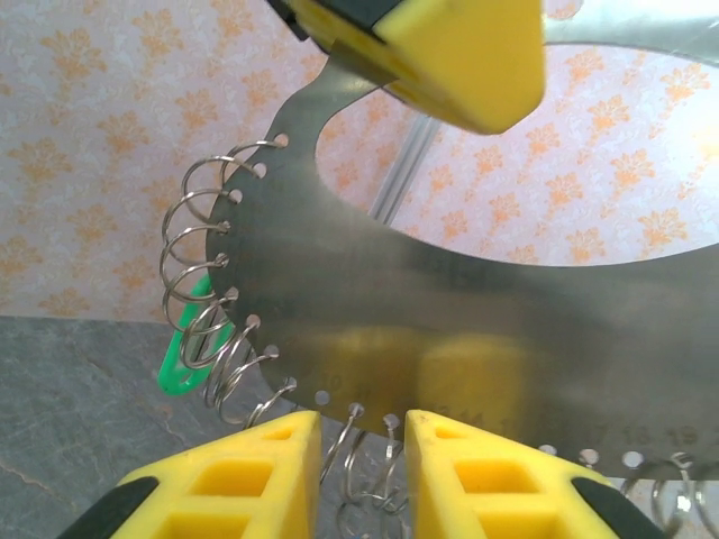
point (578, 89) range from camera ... 671 mm
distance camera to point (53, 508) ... 315 mm
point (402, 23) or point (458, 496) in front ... Point (458, 496)
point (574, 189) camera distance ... 654 mm
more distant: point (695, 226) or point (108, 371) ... Point (695, 226)
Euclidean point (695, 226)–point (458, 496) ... 642 mm
